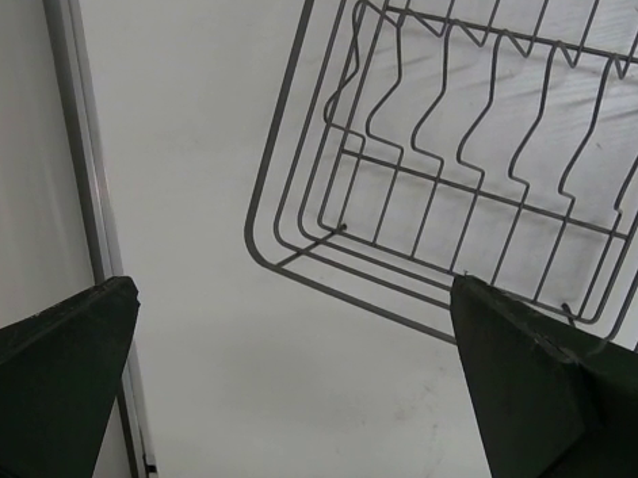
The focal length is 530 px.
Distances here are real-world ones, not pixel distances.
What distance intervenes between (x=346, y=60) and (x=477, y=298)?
32.2cm

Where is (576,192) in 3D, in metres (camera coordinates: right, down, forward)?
(0.182, -0.033, 0.375)

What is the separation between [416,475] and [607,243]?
0.232 meters

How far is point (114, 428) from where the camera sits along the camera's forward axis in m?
0.542

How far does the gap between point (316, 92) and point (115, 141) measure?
201 mm

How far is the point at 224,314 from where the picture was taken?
0.470 meters

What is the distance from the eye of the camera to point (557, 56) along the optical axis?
14.54 inches

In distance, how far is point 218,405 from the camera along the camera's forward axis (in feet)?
1.576

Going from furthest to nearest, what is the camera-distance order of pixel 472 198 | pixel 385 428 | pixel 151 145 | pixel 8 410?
pixel 151 145 → pixel 385 428 → pixel 472 198 → pixel 8 410

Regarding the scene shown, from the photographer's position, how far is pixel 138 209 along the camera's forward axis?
0.487 meters

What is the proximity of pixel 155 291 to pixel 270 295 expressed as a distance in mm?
116

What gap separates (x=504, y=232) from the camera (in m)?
0.391

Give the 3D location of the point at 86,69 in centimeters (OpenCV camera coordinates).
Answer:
(-22.2, -16.1, 49.5)

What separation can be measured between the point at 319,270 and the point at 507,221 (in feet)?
0.495

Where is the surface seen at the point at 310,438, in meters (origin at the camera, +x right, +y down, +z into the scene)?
(-0.007, 0.170, 0.456)

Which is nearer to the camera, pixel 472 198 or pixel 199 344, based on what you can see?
pixel 472 198

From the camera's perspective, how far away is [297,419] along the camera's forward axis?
0.458 metres

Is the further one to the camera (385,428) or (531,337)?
(385,428)

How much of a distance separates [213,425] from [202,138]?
0.260 m

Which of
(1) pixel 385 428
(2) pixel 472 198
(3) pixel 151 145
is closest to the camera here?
(2) pixel 472 198

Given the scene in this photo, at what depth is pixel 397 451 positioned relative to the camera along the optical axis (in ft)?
1.422

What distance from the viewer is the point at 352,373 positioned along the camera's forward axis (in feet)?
1.438
